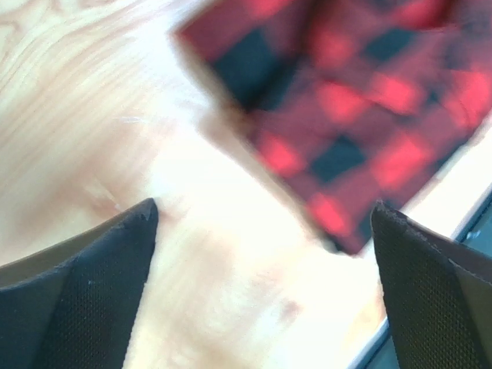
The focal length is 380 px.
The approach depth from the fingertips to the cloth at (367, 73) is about 13.2 cm.
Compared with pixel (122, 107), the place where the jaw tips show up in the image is lower.
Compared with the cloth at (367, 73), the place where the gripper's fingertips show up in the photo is lower.
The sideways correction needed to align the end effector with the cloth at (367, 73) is 6.9 cm right.
